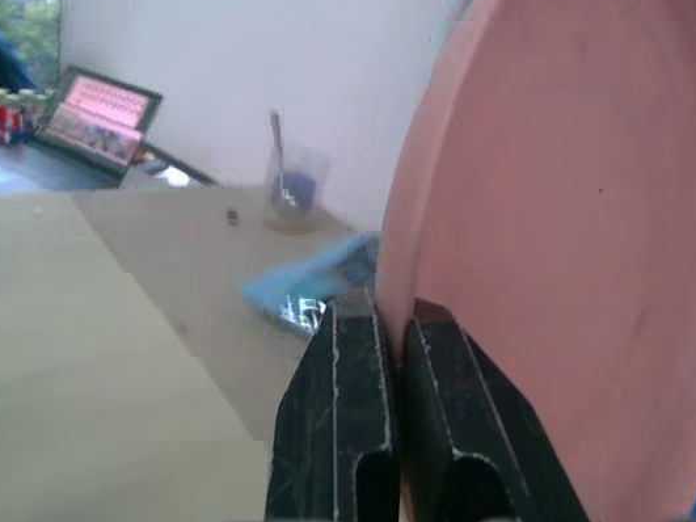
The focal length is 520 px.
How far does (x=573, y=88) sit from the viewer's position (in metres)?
0.137

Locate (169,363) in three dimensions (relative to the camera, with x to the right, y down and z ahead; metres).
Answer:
(-0.150, 0.086, 0.433)

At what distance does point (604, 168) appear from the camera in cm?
15.3

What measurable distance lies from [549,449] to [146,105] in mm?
1147

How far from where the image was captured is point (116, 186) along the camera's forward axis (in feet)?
3.512

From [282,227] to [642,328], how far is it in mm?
600

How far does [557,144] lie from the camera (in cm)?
13.7

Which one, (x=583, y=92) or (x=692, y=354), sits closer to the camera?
(x=583, y=92)

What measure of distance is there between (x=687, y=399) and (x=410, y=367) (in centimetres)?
16.3

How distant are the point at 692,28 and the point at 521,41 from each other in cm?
7.2

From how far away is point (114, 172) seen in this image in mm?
1084

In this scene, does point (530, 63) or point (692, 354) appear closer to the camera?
point (530, 63)

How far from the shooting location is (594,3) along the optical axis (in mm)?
131

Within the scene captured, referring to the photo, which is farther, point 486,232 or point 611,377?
point 611,377

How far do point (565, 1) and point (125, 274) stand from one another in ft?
1.663

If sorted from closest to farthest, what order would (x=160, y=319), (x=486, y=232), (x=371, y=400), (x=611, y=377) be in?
(x=371, y=400), (x=486, y=232), (x=611, y=377), (x=160, y=319)

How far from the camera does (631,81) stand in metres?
0.151

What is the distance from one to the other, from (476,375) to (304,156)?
708 millimetres

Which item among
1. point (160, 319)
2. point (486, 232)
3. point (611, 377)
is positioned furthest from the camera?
point (160, 319)

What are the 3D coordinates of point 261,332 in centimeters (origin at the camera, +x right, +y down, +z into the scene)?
(-8.5, 7.0, 50.6)

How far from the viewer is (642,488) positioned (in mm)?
179

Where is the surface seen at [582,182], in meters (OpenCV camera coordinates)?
(0.066, -0.022, 0.147)

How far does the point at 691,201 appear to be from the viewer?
0.180 metres
